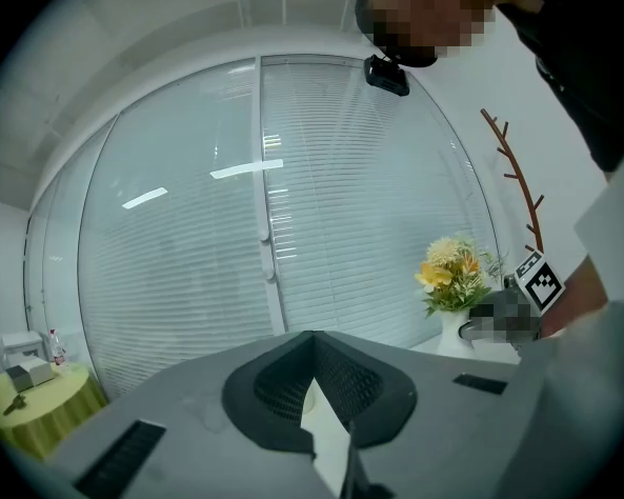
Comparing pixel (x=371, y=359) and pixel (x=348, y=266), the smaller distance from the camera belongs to pixel (x=371, y=359).
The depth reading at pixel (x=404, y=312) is 465 millimetres.
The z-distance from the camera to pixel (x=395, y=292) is 472 millimetres.
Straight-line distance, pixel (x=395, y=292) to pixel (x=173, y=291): 694 millimetres.
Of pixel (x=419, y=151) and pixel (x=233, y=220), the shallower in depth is pixel (x=233, y=220).
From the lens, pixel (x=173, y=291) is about 376 millimetres away.
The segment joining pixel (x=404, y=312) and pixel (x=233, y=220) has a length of 617 millimetres.
